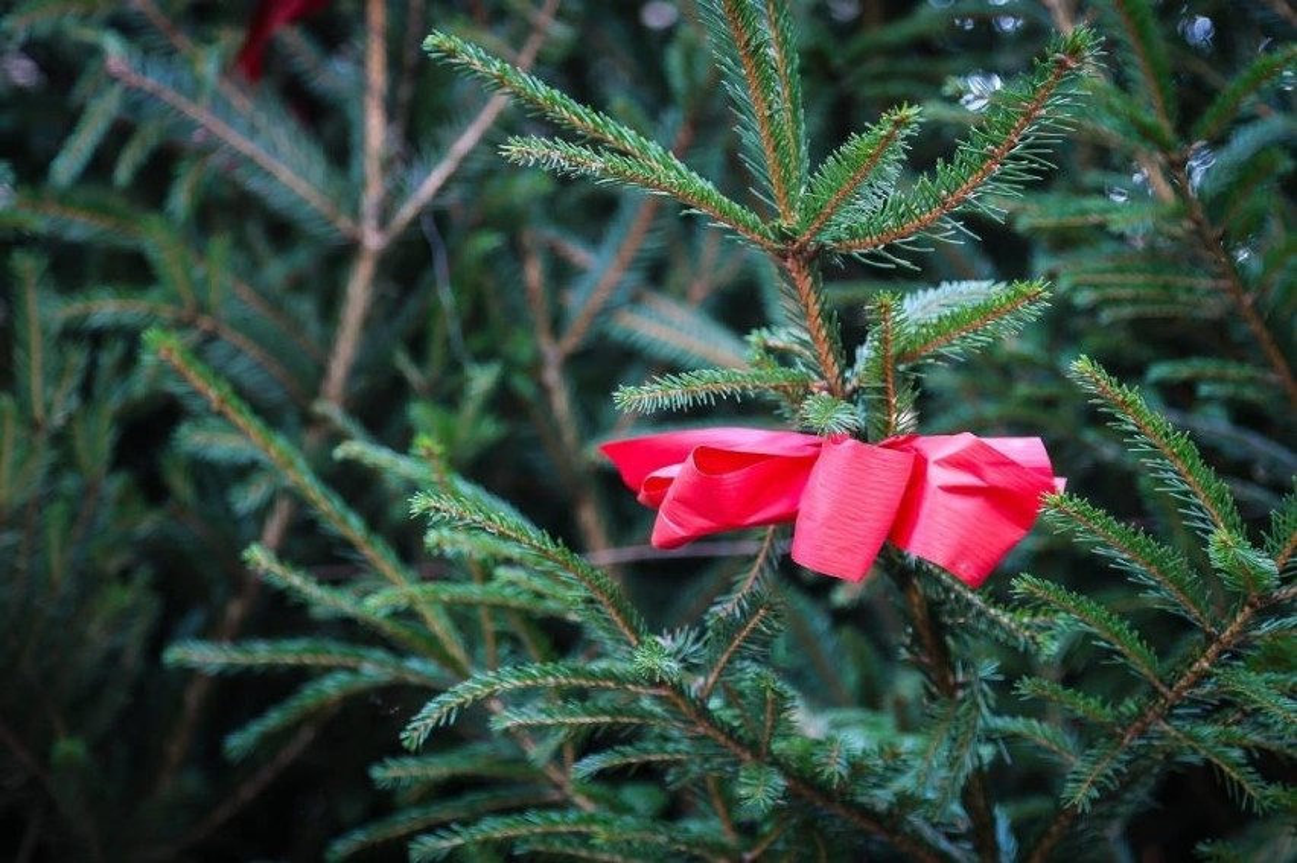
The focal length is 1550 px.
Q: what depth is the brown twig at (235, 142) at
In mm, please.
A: approximately 866 millimeters
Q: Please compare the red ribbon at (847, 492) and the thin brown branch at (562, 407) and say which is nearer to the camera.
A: the red ribbon
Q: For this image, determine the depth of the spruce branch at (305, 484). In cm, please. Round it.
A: approximately 66 centimeters
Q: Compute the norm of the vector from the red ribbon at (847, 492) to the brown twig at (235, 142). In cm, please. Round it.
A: approximately 49 centimeters
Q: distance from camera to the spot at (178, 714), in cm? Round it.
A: approximately 82 centimeters
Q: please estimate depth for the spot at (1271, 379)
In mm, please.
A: approximately 712 millimeters
